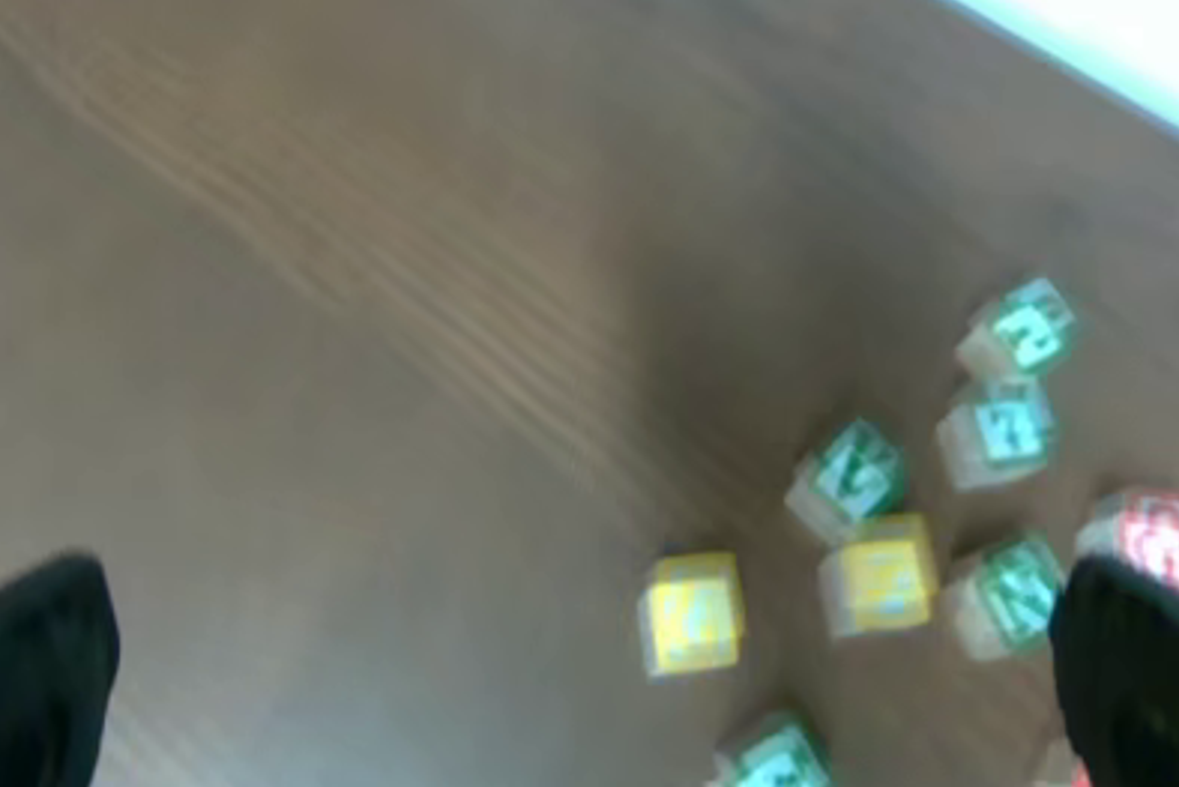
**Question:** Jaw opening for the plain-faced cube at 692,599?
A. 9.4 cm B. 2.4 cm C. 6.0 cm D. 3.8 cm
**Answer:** D. 3.8 cm

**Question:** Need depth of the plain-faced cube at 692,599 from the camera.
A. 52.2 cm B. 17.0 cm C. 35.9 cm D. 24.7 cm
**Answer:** C. 35.9 cm

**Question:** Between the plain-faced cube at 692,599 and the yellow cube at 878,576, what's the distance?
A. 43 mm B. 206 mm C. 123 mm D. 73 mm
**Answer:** D. 73 mm

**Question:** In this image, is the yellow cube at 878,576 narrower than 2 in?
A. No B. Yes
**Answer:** B. Yes

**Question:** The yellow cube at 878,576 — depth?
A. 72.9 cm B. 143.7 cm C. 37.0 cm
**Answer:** C. 37.0 cm

